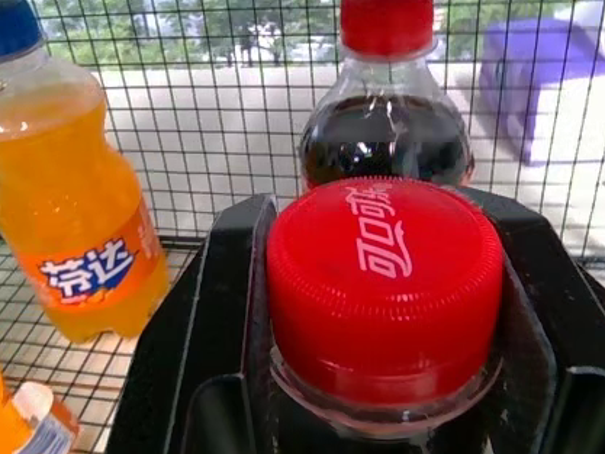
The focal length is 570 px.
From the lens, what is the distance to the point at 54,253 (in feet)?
0.790

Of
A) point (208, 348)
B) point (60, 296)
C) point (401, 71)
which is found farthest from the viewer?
point (60, 296)

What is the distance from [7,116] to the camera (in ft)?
0.674

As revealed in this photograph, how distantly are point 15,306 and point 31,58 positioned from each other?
14.4 centimetres

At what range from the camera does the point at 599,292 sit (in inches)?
2.80

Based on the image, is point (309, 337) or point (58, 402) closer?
point (309, 337)

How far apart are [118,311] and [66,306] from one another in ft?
0.076

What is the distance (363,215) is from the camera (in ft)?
0.252

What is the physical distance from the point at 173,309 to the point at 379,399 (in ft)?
0.087

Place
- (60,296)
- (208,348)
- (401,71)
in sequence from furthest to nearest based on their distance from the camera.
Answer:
1. (60,296)
2. (401,71)
3. (208,348)

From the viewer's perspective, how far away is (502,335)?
0.073 meters

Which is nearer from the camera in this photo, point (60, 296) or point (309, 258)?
point (309, 258)

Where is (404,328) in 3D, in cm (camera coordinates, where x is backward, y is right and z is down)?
(-6.5, 1.1, 1.1)

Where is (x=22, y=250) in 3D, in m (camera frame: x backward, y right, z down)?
(-0.240, -0.118, 0.010)

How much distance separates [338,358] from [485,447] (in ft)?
0.087

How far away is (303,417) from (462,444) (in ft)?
0.067

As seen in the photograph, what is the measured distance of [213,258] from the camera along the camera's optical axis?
0.075 meters

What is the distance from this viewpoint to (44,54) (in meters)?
0.219

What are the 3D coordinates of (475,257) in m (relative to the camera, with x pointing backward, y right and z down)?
(-0.070, 0.021, 0.004)

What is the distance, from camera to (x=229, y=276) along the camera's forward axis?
2.84 inches

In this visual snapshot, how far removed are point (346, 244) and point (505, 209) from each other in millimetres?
27

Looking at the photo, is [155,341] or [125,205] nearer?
[155,341]

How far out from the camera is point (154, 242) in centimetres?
28.7
